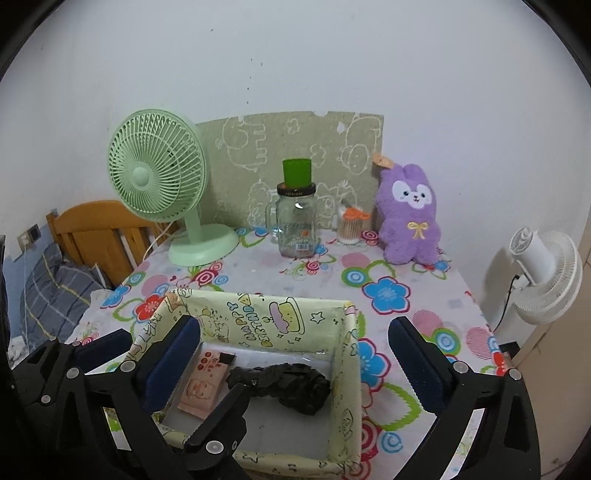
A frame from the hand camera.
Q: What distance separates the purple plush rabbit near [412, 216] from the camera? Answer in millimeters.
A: Approximately 390 mm.
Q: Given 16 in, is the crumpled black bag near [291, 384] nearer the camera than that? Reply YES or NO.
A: YES.
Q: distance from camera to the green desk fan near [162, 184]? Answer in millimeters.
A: Approximately 311 mm.
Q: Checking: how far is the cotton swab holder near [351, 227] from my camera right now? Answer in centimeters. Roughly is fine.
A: Approximately 47 cm.
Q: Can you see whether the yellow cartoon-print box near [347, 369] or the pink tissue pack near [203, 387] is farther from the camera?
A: The pink tissue pack.
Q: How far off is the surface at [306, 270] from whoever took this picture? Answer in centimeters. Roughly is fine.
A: Approximately 42 cm.
